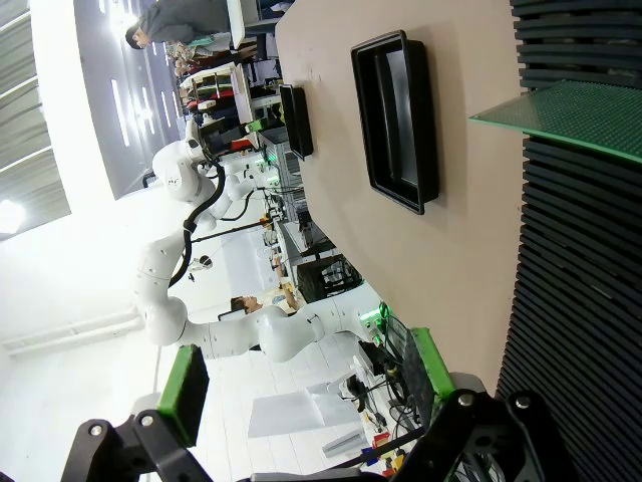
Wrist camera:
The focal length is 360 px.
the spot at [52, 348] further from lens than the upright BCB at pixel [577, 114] yes
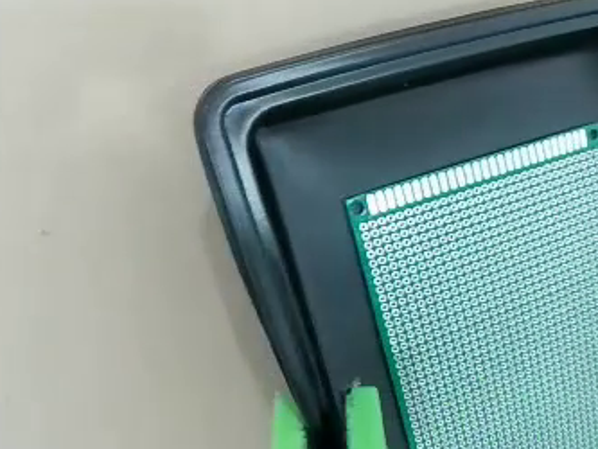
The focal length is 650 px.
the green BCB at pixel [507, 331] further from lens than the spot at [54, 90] yes
